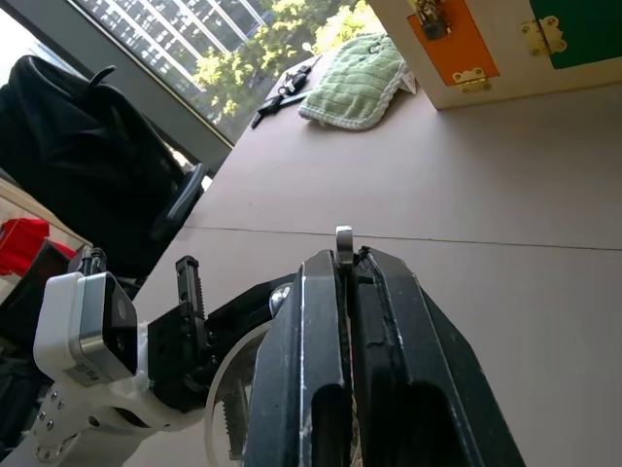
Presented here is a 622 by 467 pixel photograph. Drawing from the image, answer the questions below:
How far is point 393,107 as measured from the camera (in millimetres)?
434

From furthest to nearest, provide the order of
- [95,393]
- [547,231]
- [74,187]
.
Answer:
[74,187] > [547,231] > [95,393]

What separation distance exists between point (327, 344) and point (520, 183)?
0.25 m

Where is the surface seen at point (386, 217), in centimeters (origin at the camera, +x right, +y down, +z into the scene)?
(6.8, -1.5, 33.0)

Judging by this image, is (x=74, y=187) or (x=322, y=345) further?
(x=74, y=187)

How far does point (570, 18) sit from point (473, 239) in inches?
5.73

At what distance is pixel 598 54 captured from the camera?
0.796 ft

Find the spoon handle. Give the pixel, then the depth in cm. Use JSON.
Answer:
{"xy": [345, 242], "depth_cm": 9.5}

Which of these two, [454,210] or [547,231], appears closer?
[547,231]

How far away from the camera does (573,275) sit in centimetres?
20.8

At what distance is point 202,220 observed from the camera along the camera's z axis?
63.8cm

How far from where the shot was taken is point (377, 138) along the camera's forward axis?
0.41m

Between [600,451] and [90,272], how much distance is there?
9.60 inches

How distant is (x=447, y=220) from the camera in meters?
0.28

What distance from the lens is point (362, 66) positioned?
1.539 feet

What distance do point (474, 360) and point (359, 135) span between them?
1.330 ft

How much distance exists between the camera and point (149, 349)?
204mm

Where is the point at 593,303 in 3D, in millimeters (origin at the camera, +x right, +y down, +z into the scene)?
(145, 34, 194)
